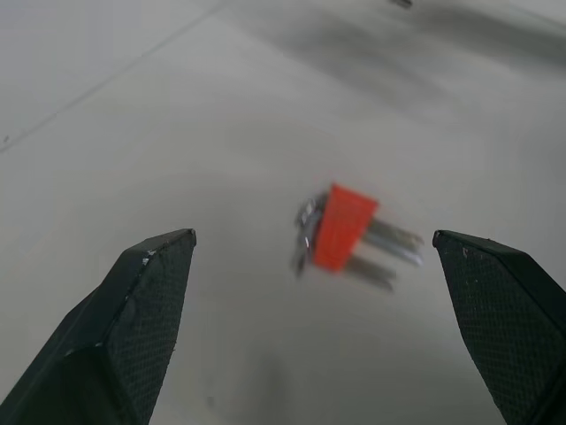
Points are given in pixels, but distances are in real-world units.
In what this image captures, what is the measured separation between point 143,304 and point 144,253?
1.1cm

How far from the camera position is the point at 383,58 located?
273 millimetres

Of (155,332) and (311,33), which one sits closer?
(155,332)

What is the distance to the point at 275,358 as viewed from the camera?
144 millimetres

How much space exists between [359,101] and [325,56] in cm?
5.4

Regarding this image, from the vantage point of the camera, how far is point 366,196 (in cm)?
20.4

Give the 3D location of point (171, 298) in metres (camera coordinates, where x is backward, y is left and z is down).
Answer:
(-0.081, 0.026, 0.020)

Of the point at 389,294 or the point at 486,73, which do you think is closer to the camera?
the point at 389,294

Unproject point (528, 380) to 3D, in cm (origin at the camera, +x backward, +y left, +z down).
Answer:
(-6.4, -4.5, 3.1)

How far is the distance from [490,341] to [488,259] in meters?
0.02

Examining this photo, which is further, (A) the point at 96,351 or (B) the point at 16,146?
(B) the point at 16,146

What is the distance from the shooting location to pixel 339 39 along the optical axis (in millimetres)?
283

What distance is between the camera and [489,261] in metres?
0.07

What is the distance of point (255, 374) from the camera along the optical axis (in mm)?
136

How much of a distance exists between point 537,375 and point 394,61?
26.1cm

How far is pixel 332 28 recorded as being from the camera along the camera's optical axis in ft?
0.95

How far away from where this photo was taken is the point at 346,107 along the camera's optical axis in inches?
9.51

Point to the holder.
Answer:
(344, 228)
